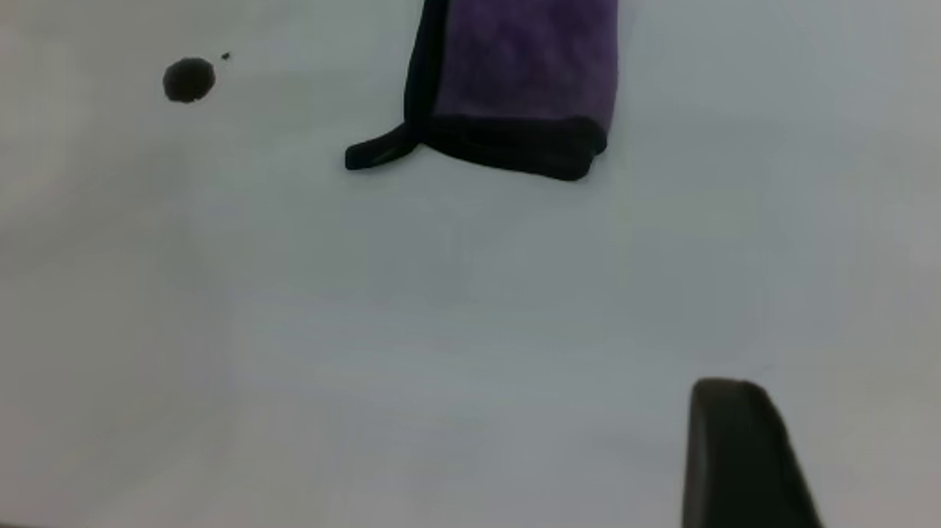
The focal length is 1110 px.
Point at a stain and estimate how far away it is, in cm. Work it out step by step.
Location: (187, 79)
Edges: (163, 80), (214, 80)
Apparent size = 214 − 163 = 51 px
True size ≈ 2.6 cm
Depth = focal length × true size / apparent size = 1110 × 2.6 / 51 = 56.6 cm
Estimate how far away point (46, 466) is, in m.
0.48
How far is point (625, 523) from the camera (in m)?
0.46
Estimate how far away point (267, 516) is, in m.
0.46
